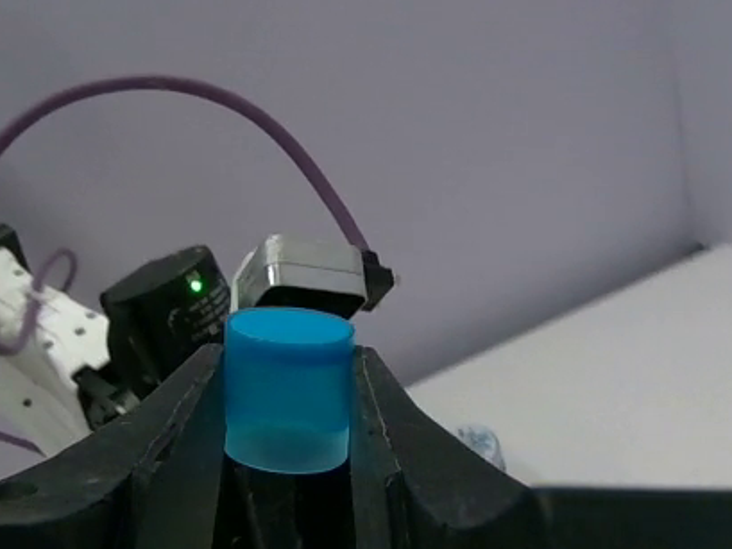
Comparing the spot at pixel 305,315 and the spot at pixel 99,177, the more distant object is the spot at pixel 99,177.
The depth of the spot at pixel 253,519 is 253 millimetres.
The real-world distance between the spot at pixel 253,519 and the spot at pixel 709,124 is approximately 856 millimetres.
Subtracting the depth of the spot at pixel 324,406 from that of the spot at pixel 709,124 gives 781 millimetres.
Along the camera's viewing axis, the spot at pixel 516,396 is 810 millimetres out.
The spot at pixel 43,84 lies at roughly 678 millimetres from the camera.
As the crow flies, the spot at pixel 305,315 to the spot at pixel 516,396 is 702 millimetres.
